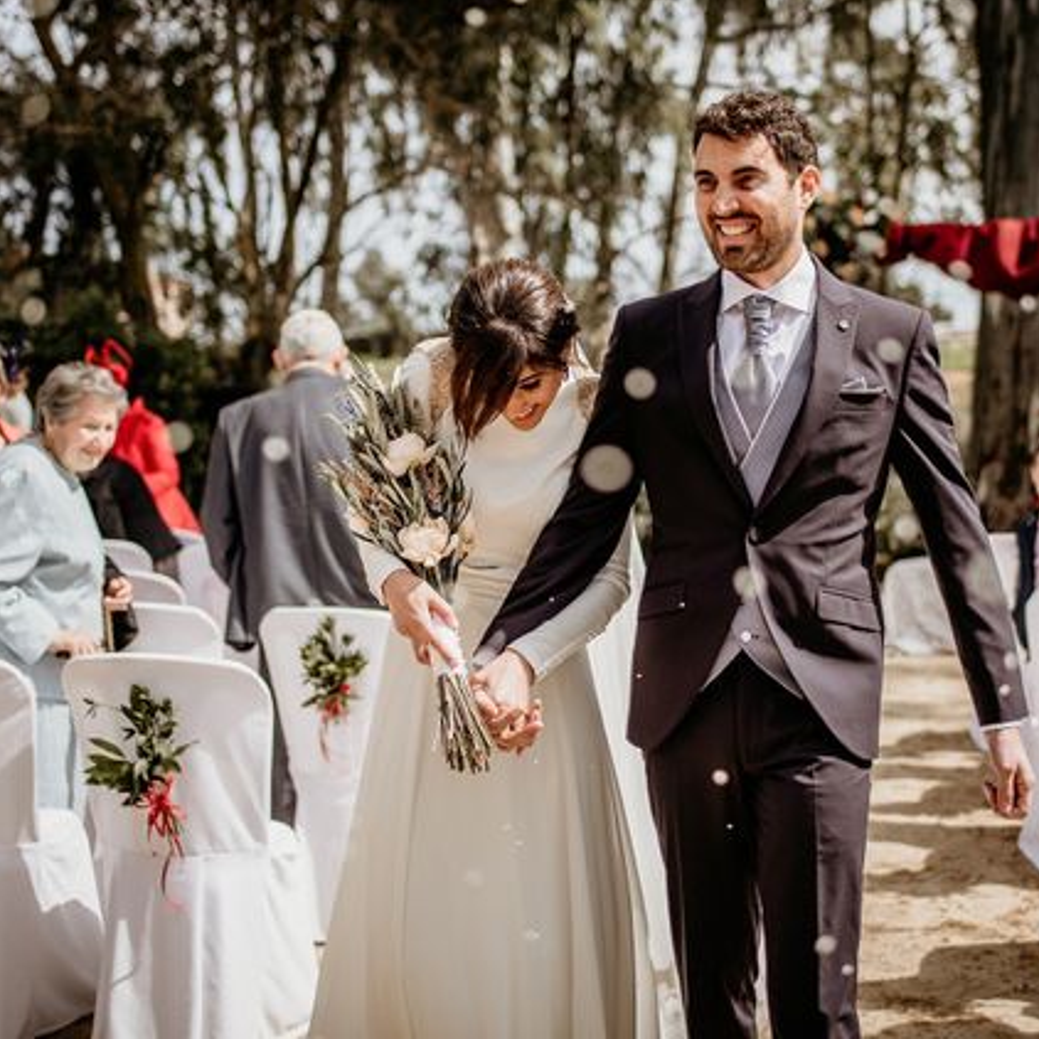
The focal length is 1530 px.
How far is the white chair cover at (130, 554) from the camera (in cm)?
568.4
